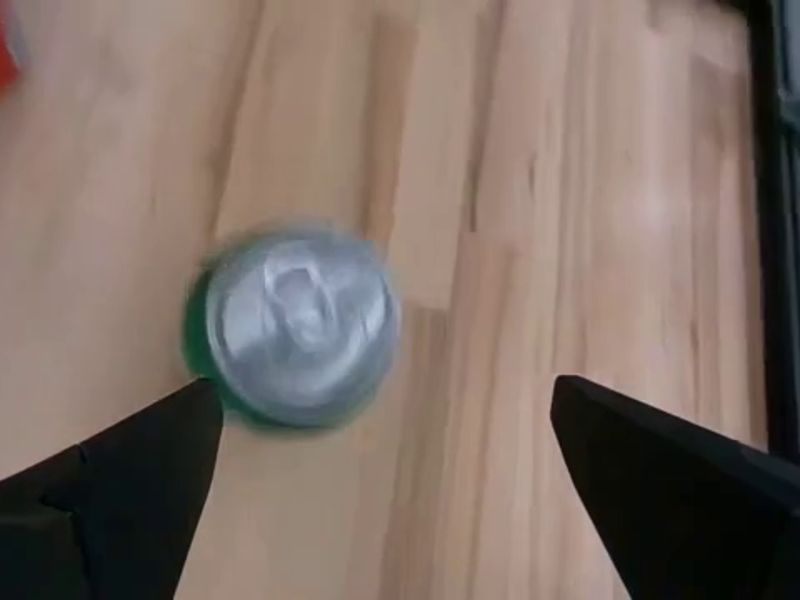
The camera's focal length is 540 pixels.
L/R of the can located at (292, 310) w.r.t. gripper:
left
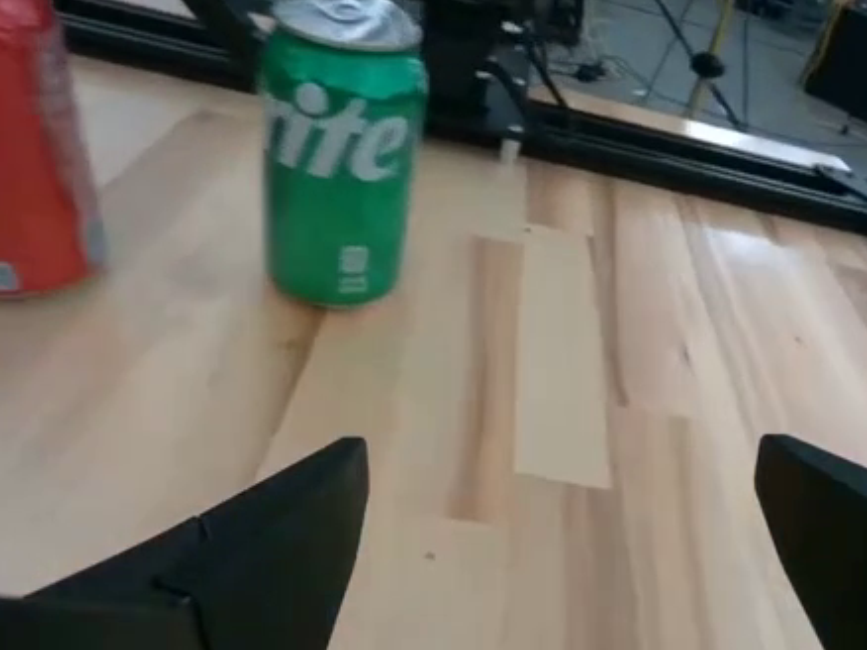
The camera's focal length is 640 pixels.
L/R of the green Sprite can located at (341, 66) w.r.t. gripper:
left
